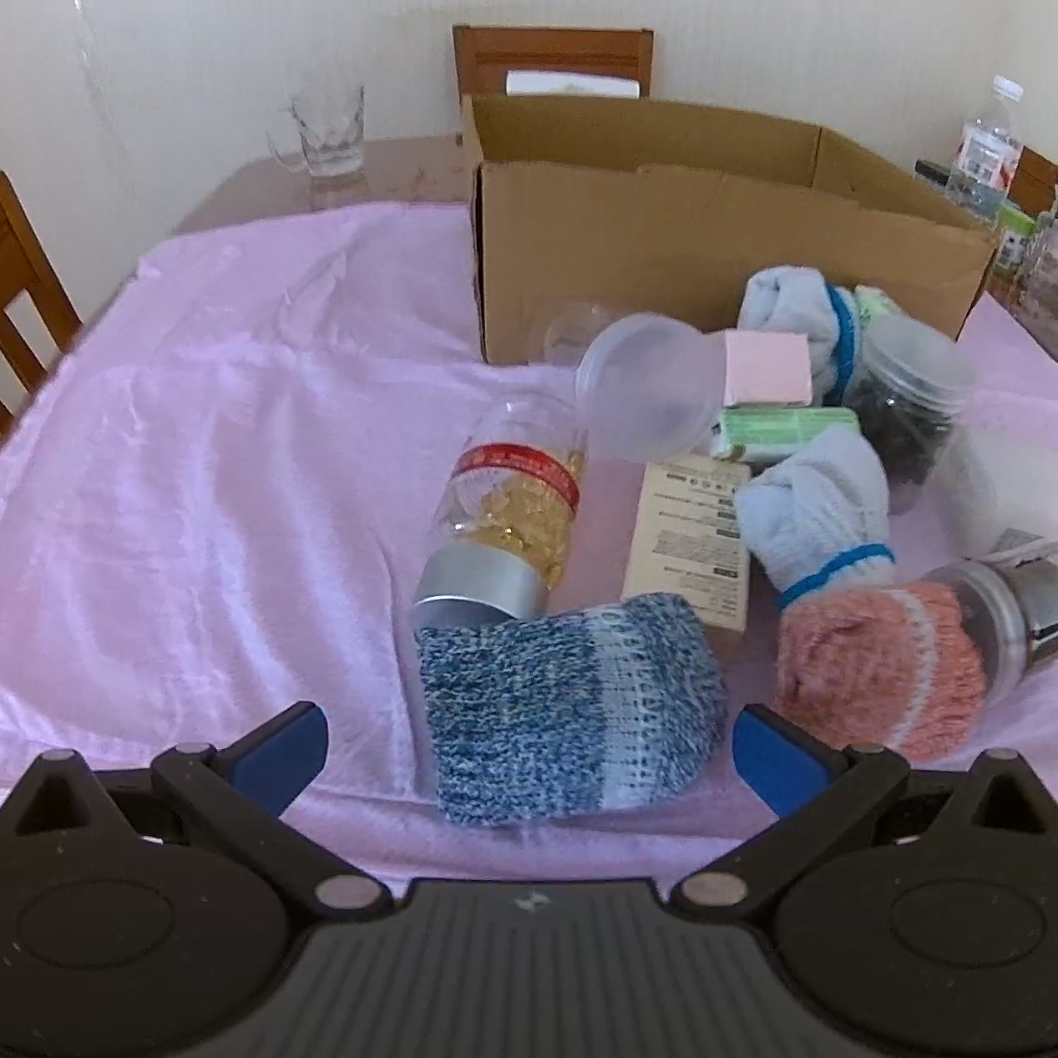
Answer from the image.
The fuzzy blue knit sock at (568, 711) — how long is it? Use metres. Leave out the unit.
0.076
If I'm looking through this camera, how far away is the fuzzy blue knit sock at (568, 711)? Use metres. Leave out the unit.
0.145
